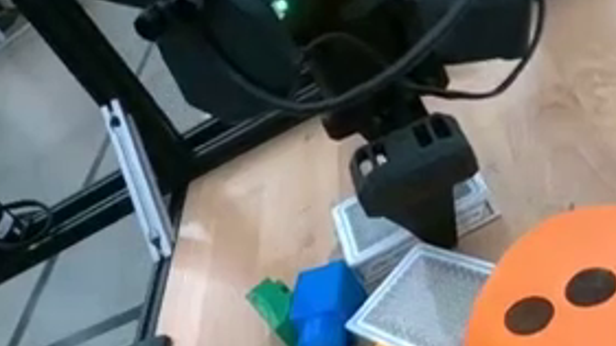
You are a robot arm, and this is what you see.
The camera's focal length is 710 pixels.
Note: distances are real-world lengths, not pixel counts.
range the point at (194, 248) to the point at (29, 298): 248.7 cm
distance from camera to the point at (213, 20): 28.5 cm
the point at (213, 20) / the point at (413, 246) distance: 19.3 cm
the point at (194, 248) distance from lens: 58.2 cm
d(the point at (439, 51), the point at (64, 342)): 226.8 cm
